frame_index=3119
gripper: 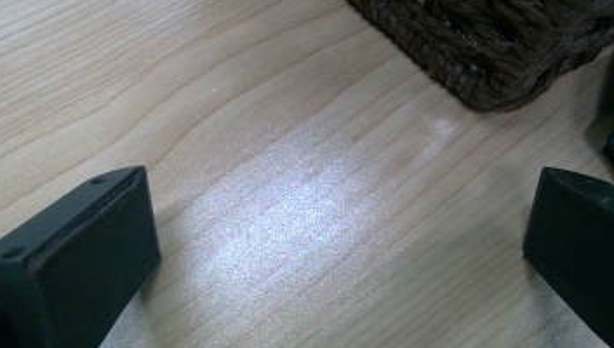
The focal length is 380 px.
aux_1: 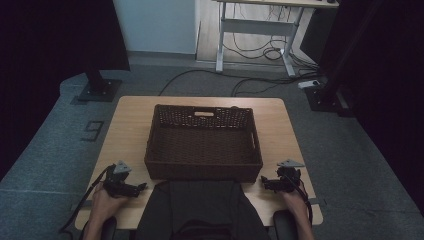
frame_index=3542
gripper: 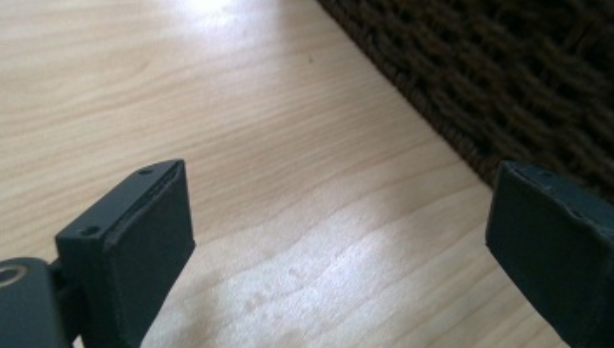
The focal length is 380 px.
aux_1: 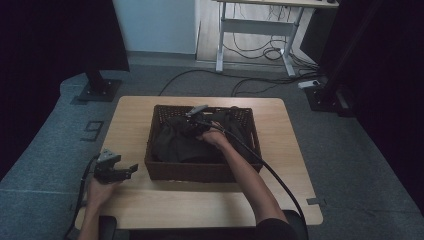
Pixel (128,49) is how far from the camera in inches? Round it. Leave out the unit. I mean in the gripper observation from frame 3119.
5
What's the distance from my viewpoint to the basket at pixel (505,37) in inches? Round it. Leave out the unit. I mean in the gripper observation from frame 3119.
4
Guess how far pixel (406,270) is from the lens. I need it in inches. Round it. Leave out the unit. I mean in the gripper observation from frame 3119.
4
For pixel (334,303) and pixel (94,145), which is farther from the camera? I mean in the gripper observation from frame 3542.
pixel (94,145)
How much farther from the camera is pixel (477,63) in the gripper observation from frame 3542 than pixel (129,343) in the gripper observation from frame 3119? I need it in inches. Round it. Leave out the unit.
2
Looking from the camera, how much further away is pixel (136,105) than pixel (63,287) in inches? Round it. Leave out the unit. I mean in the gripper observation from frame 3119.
2
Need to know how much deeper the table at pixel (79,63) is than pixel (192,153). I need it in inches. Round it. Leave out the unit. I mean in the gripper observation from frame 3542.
1
